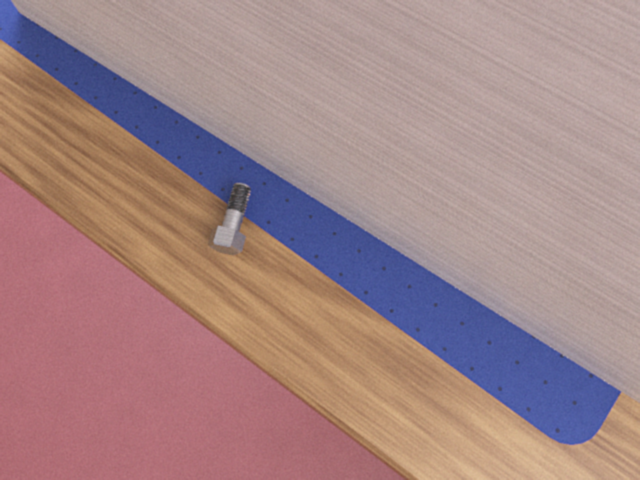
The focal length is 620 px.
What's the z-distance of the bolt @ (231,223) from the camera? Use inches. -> 9.8 inches
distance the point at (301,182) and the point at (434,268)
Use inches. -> 2.6 inches
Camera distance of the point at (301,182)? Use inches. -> 10.1 inches
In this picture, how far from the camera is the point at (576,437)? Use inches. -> 9.1 inches
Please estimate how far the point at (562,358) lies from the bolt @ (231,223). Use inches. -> 5.6 inches
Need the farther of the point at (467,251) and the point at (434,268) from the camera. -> The point at (434,268)
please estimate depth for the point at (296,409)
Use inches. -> 36.1 inches
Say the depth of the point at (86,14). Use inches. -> 9.7 inches
